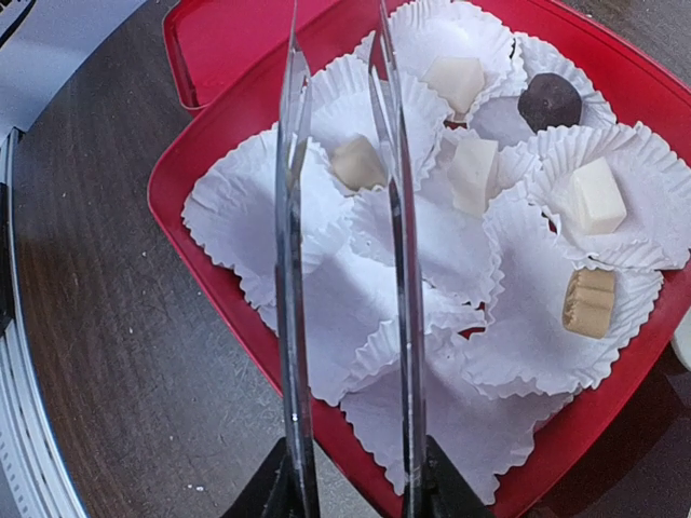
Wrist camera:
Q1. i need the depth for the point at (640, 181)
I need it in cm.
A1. 12.1 centimeters

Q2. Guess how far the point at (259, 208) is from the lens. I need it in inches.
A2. 6.7 inches

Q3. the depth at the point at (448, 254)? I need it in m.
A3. 0.142 meters

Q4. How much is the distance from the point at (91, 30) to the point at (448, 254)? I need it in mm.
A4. 480 millimeters

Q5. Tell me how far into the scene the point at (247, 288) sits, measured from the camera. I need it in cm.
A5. 14.7 centimeters

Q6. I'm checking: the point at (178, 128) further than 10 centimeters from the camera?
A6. yes

